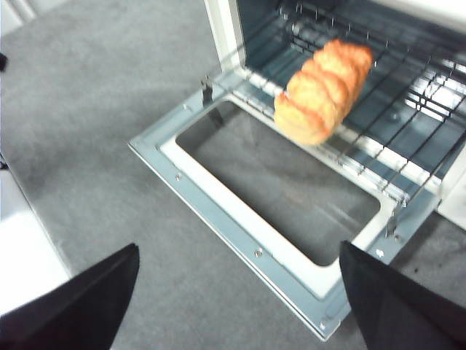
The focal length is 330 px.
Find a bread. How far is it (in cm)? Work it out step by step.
Pixel: (322, 91)
Edges: (288, 135), (358, 45)
Size in the image = sqrt((358 - 288)^2 + (135 - 45)^2) = 114 px
Actual size: about 10.1 cm
Distance = focal length * actual size / size in the image = 330 * 10.1 / 114 = 29.2 cm
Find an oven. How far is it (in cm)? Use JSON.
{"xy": [282, 200], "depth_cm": 36.4}
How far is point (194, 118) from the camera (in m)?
0.407
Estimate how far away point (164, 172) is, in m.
0.358
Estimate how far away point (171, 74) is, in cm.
50.8
